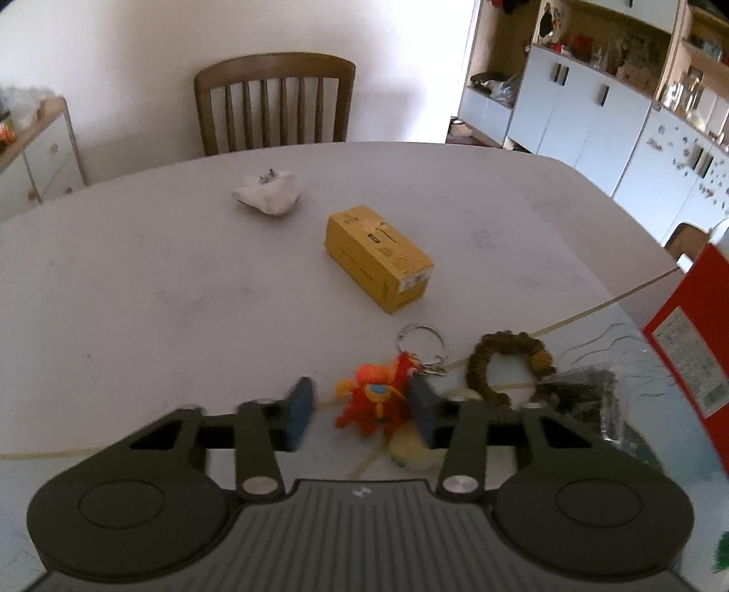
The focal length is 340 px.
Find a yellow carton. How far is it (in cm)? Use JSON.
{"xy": [378, 257], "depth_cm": 19.8}
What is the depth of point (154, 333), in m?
0.182
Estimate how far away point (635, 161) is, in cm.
133.0
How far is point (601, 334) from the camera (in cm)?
22.0
